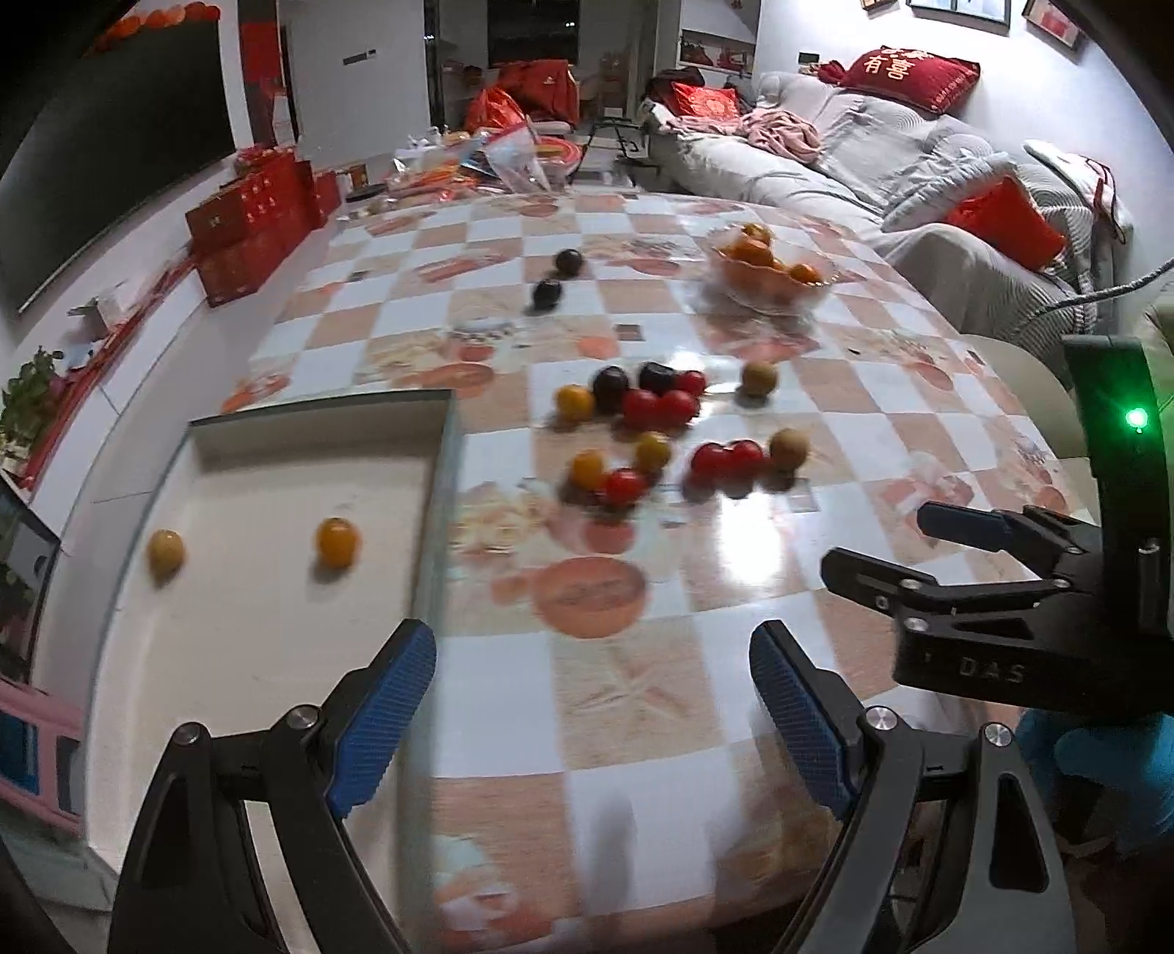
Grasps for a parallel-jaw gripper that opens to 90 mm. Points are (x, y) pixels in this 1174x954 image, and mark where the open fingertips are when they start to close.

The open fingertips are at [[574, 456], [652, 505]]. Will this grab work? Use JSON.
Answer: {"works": true}

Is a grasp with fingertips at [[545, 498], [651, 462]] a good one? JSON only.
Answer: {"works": false, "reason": "blocked"}

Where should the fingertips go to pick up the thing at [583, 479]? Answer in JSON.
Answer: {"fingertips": [[557, 467], [656, 509]]}

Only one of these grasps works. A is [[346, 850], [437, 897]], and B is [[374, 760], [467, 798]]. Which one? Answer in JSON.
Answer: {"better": "B", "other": "misses"}

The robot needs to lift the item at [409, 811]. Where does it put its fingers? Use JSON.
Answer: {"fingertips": [[382, 768], [455, 792]]}

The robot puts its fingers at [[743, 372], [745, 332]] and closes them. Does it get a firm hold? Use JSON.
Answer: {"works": false, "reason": "finger_hits_object"}

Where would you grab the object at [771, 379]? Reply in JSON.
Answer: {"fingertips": [[733, 371], [783, 397]]}

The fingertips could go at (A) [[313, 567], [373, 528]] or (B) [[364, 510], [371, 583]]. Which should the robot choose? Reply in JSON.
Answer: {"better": "A", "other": "slips"}

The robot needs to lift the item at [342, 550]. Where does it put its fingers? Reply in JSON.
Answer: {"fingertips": [[313, 578], [374, 521]]}

